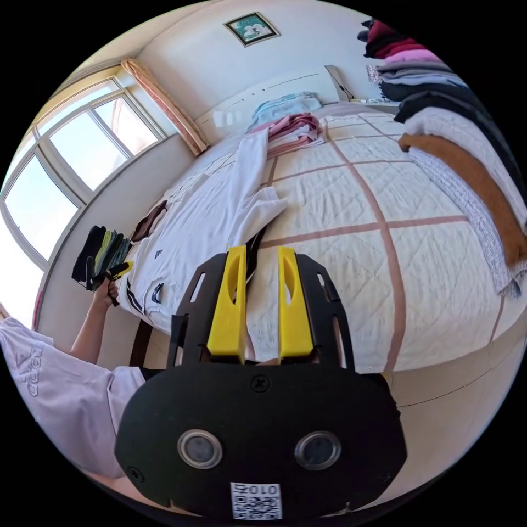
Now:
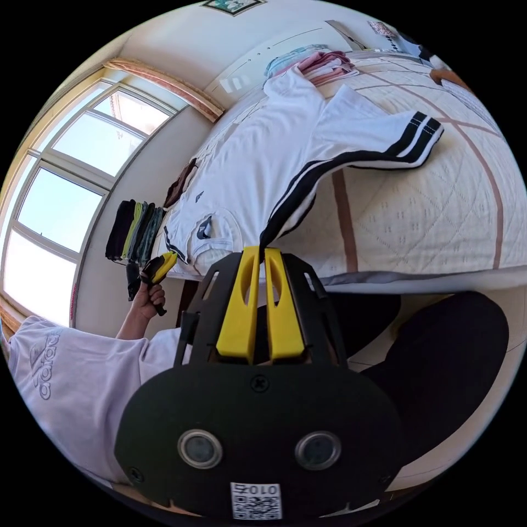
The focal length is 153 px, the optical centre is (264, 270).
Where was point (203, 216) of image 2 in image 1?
[157, 278]
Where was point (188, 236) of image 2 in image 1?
[145, 291]
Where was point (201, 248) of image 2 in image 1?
[153, 308]
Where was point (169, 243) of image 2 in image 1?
[129, 289]
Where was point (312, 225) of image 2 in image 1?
hidden
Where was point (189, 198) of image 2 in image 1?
[150, 251]
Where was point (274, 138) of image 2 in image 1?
[220, 221]
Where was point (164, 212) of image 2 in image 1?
[131, 245]
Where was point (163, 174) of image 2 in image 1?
[137, 201]
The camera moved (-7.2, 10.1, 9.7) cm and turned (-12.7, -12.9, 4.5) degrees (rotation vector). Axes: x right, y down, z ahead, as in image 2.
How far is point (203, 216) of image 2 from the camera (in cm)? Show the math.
Same point in image 1: (157, 278)
Lens distortion: too large to triangulate
Depth by eye ≈ 39.7 cm
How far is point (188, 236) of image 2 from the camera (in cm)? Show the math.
Same point in image 1: (145, 291)
Lens distortion: too large to triangulate
Depth by eye ≈ 44.3 cm
